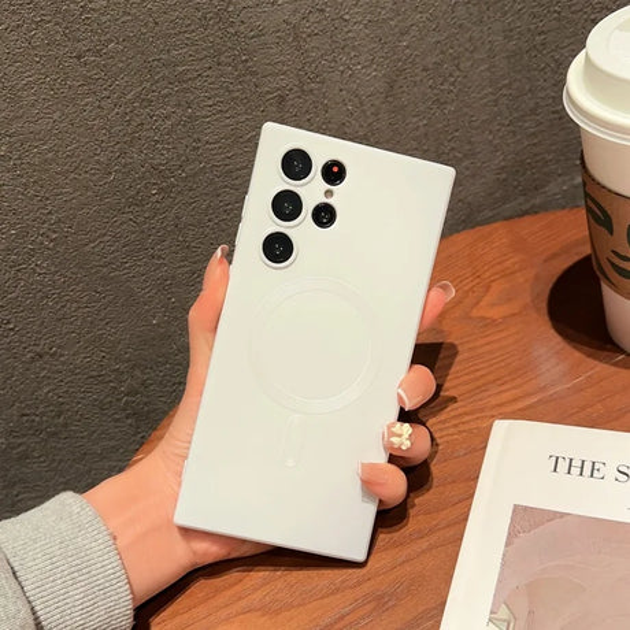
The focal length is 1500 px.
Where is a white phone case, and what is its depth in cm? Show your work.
Location: (315, 349)
Endpoints: (262, 538), (369, 148)
Span in pixels = √((369 - 262)² + (538 - 148)²) = 404 px
Actual span ≈ 16.2 cm
Depth = focal length × actual span / span in pixels = 1500 × 16.2 / 404 = 60.1 cm
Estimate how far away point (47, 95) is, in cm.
65.1
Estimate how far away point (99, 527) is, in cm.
61.1
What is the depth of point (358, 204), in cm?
59.9
